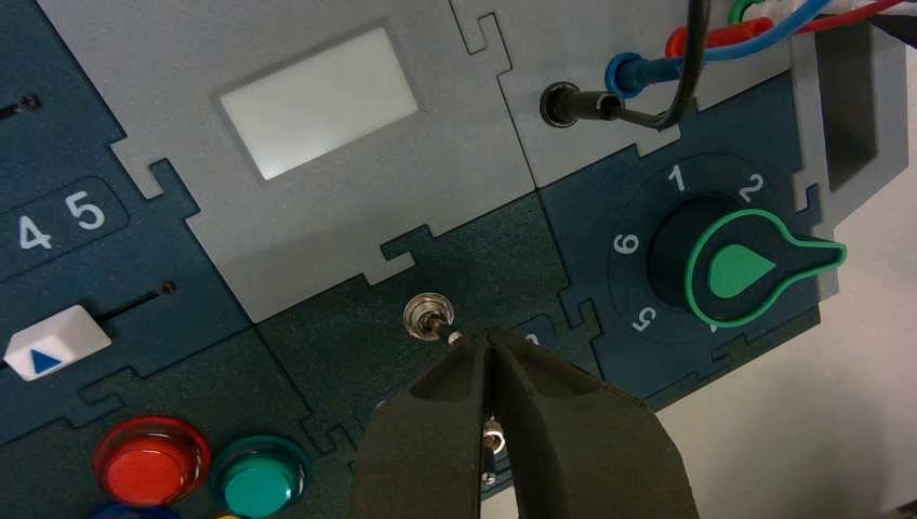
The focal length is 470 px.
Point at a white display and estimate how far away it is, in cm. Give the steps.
Position in the image: (318, 98)
Opposite edges: (241, 139), (400, 66)
Size in pixels = sqrt((400 - 241)^2 + (139 - 66)^2) = 175 px
Real size ≈ 4.9 cm
Depth = focal length * real size / size in pixels = 470 * 4.9 / 175 = 13.2 cm
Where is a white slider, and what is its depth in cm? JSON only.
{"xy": [57, 341], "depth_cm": 11.9}
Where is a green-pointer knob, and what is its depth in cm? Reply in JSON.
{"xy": [746, 271], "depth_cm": 15.6}
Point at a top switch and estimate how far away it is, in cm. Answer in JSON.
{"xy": [425, 317], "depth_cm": 15.6}
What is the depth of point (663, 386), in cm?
19.0
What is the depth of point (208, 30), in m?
0.119
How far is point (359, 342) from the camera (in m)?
0.155
